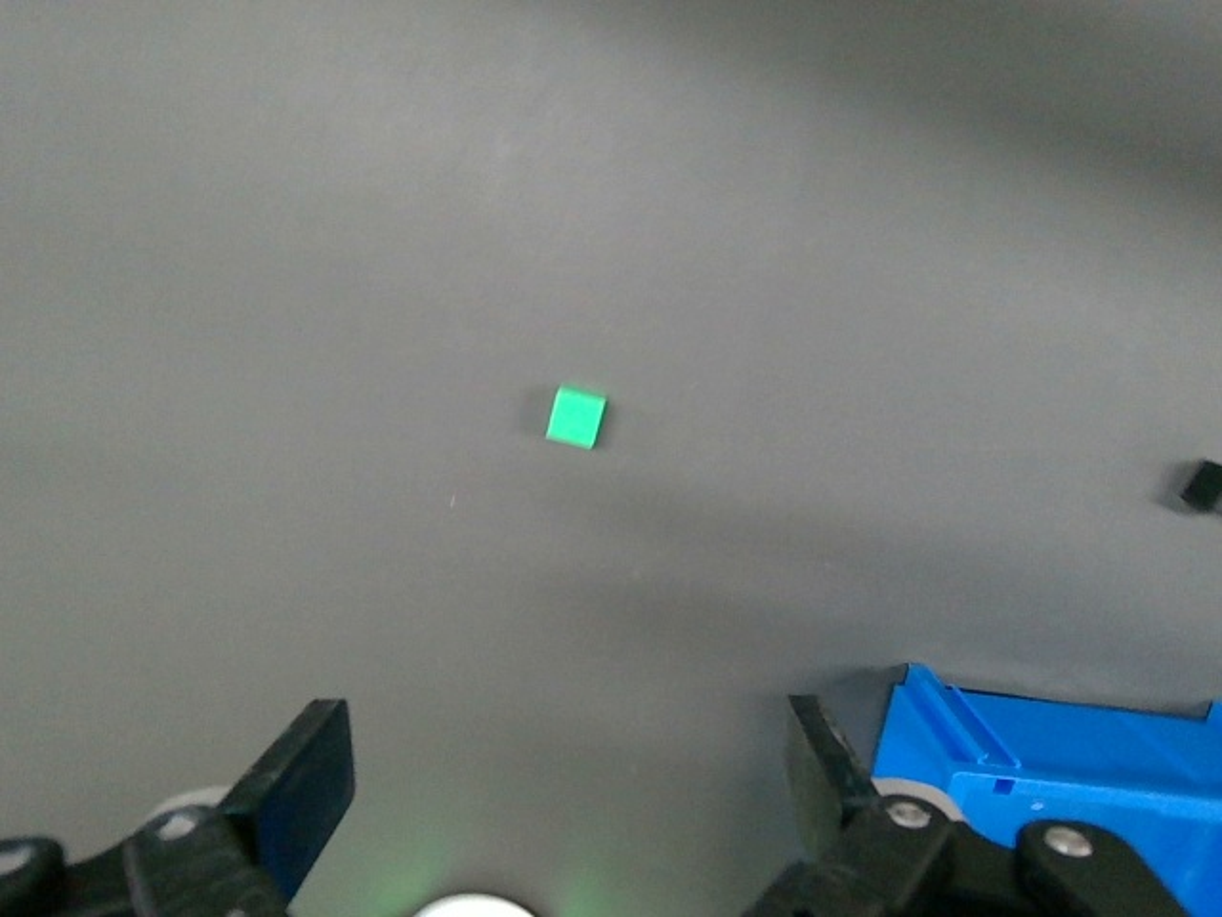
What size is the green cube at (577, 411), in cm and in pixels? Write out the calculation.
Actual size: about 4.1 cm
Endpoints: (570, 443), (583, 389)
Size in pixels = sqrt((583 - 570)^2 + (443 - 389)^2) = 56 px
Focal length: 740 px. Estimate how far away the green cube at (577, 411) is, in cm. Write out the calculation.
Distance from the camera = focal length * actual size / size in pixels = 740 * 4.1 / 56 = 54.2 cm
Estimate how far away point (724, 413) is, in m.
0.577
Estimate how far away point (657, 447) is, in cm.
58.4
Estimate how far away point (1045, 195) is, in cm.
53.4
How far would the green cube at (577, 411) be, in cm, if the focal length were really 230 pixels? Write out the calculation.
Distance from the camera = focal length * actual size / size in pixels = 230 * 4.1 / 56 = 16.8 cm
